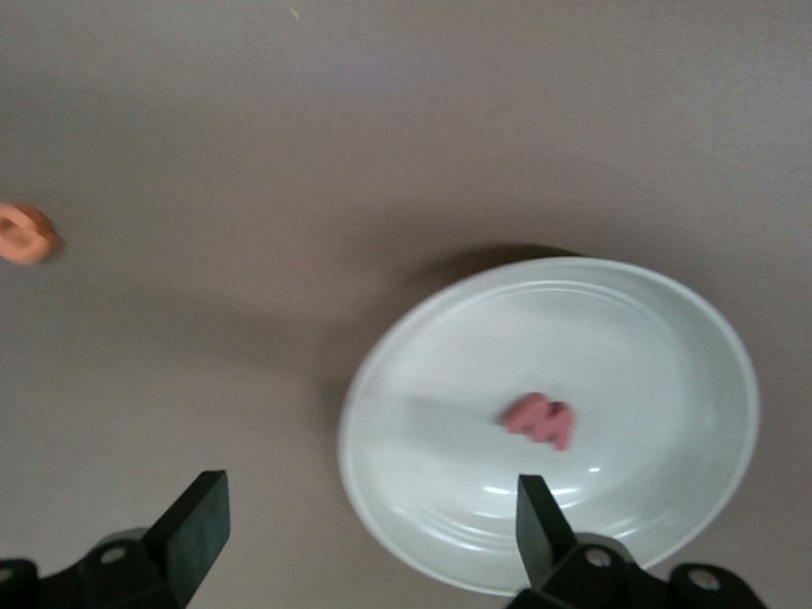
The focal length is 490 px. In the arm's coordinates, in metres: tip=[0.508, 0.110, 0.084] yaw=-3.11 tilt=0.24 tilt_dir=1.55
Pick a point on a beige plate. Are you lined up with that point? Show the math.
Beige plate: pixel (419, 509)
Spot straight below the gripper: (386, 375)
Error right in the image ~ 0.016 m
Error up in the image ~ -0.090 m
Image right, in the arm's axes = (cos(yaw), sin(yaw)) = (cos(-3.11), sin(-3.11)) = (-1.000, -0.032)
Image up, in the arm's axes = (-sin(yaw), cos(yaw)) = (0.032, -1.000)
Move = error right * image right + error up * image up = 0.016 * (-1.000, -0.032) + (-0.090) * (0.032, -1.000) = (-0.019, 0.089) m
Goal = tip + move = (0.508, 0.110) + (-0.019, 0.089) = (0.489, 0.199) m
Length of the move = sqrt((-0.019)**2 + 0.089**2) = 0.091 m
Lined up (within 0.02 m)? 0.091 >= 0.02, so no
